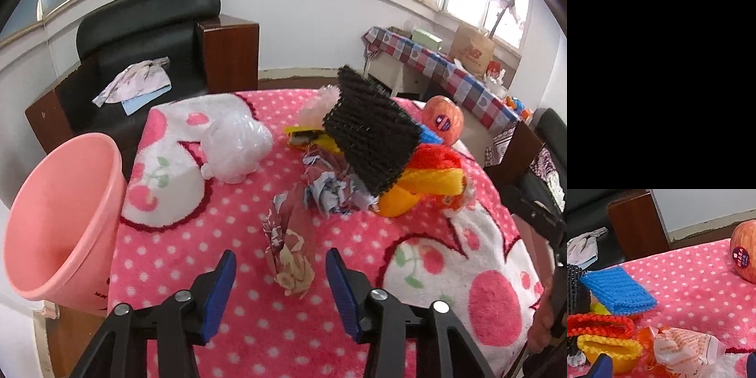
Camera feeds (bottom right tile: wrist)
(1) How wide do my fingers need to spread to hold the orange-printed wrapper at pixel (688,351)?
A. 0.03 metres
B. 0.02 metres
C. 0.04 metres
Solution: C.
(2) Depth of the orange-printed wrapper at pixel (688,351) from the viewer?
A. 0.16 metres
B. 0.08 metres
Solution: A.
